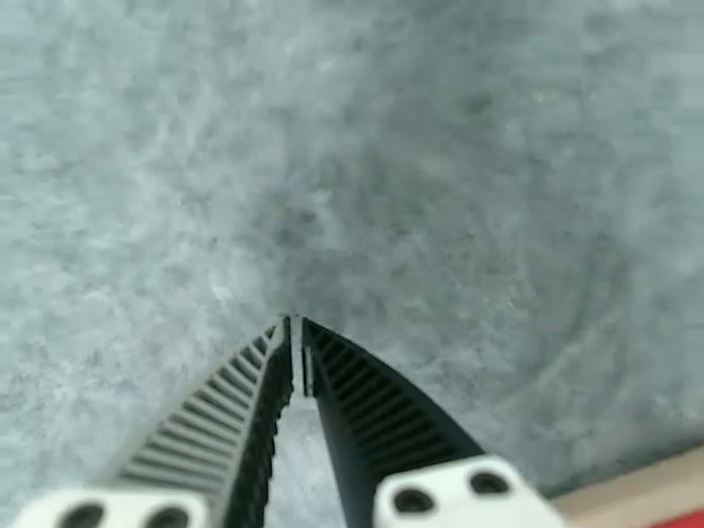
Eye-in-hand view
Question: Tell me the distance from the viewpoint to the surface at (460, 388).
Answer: Its depth is about 12.5 centimetres.

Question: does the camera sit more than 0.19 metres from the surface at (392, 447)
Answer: No

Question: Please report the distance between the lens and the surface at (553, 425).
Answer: It's 12.5 centimetres away.

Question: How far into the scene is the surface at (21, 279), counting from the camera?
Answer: That's 12.6 centimetres.

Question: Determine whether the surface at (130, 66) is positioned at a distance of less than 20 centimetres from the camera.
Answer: Yes

